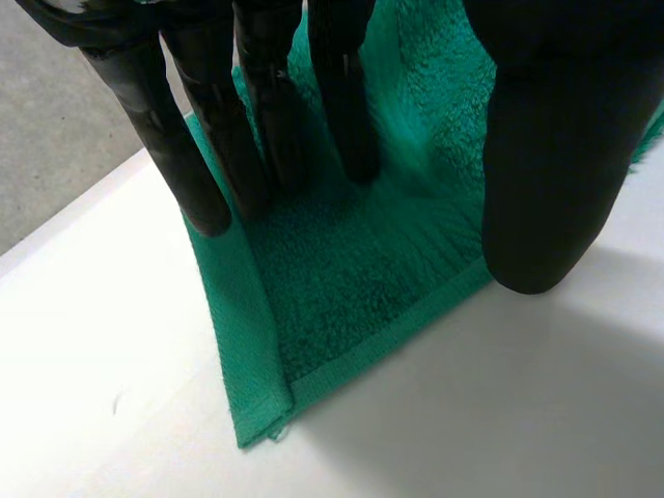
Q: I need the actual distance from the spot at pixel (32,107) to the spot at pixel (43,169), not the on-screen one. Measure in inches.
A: 3.1 inches
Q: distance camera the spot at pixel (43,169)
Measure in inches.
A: 21.3 inches
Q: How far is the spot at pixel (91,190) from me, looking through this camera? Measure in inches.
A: 21.5 inches
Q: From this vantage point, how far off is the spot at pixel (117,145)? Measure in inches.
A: 22.9 inches
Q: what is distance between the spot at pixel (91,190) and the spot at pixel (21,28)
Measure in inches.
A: 8.0 inches
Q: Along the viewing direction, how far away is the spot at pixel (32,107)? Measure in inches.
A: 20.4 inches
